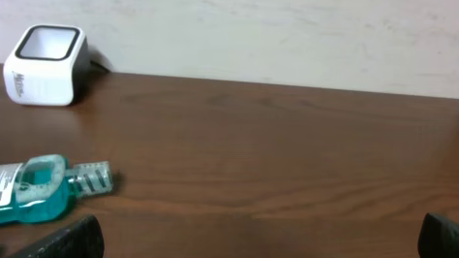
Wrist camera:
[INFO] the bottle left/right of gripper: left
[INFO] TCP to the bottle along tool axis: 142 mm
